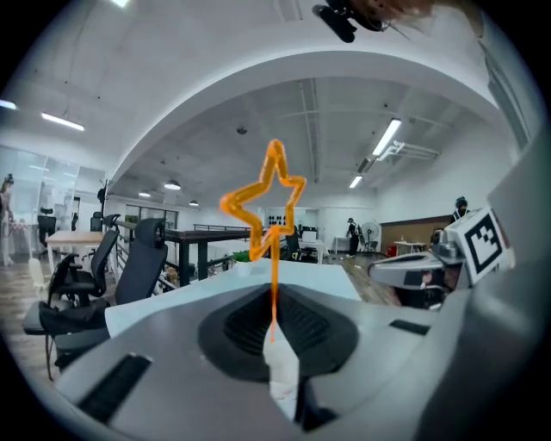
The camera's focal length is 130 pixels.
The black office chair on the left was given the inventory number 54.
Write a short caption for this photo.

An orange star on a stick stands out in a bright open workspace.

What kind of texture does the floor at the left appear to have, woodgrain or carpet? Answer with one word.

Woodgrain

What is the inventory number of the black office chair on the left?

Its inventory number is 54.

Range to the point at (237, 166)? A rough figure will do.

around 4.8 metres

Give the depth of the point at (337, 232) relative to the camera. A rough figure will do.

around 5.1 metres

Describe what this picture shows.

A wide-angle view from a gripper shows an orange star outline on a thin stick in front of a pale table, with office chairs and a large white room behind it.

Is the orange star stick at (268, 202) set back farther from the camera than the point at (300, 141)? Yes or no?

yes

